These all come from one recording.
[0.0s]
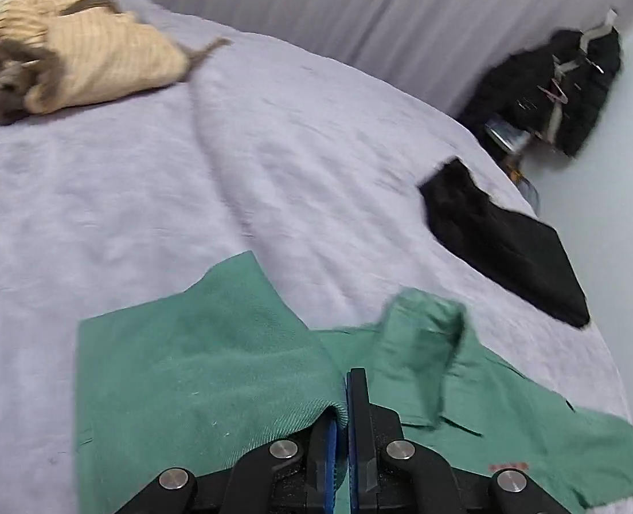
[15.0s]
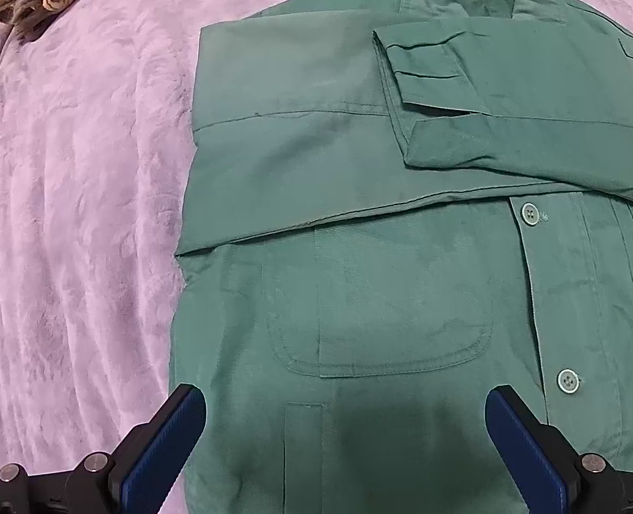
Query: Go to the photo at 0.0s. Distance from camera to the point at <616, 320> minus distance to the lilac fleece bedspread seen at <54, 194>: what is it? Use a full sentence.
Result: Along the depth axis, the point at <616, 320> lies beyond the lilac fleece bedspread seen at <54, 194> by 78.6 centimetres.
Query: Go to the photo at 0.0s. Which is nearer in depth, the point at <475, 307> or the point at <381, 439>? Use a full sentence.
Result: Of the point at <475, 307> and the point at <381, 439>, the lower depth value goes to the point at <381, 439>.
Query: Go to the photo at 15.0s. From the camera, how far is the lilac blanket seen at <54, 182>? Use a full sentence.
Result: Measured from the camera, the lilac blanket seen at <54, 182> is 29.3 centimetres away.
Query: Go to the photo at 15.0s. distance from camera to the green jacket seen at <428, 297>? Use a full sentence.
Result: The range from the camera to the green jacket seen at <428, 297> is 19.8 centimetres.
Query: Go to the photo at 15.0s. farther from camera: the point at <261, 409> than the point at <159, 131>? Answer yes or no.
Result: no
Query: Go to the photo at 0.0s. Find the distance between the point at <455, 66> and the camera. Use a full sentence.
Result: The distance between the lens and the point at <455, 66> is 145.1 centimetres.
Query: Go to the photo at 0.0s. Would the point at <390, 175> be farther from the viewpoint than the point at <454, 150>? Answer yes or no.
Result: no
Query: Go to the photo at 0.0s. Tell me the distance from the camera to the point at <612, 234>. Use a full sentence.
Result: Looking through the camera, the point at <612, 234> is about 122.9 centimetres away.
